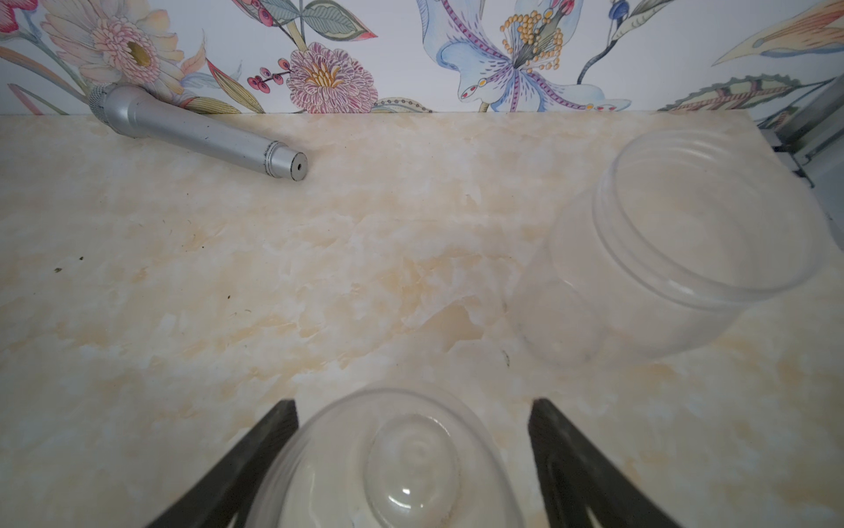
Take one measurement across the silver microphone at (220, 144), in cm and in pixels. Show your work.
Physical span ≈ 23.1 cm
Opposite edges: (89, 95), (305, 176)
Apparent span = √((305 − 89)² + (176 − 95)²) = 231 px
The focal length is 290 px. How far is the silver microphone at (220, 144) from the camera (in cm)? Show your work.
Distance = focal length × physical span / apparent span = 290 × 23.1 / 231 = 29.0 cm
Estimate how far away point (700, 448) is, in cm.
17.0
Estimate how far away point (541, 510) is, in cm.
16.1
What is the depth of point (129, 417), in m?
0.194
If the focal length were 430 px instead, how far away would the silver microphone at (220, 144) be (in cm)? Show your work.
Distance = focal length × physical span / apparent span = 430 × 23.1 / 231 = 43.0 cm
